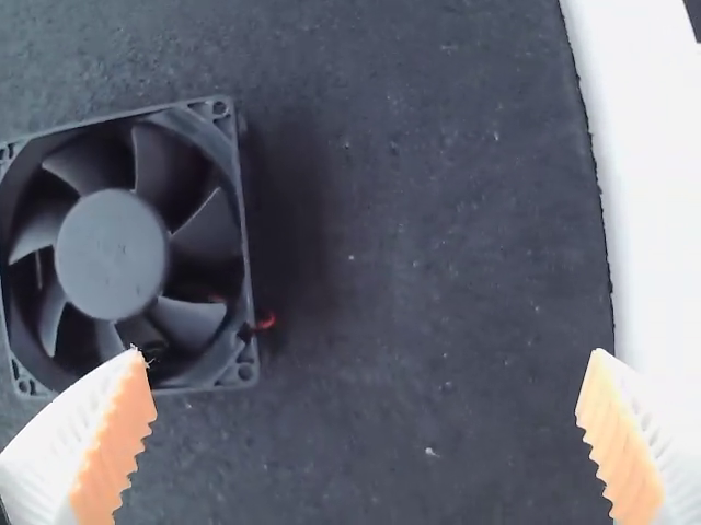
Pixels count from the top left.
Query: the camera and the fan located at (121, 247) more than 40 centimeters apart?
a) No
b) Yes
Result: a
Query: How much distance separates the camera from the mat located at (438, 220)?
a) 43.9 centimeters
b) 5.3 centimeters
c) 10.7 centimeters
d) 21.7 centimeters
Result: d
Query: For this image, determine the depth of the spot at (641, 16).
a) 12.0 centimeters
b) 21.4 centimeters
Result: b
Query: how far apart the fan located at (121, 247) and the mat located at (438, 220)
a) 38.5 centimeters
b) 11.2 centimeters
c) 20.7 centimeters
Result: b
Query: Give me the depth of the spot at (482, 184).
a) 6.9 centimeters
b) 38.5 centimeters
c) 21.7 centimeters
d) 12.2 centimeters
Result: c
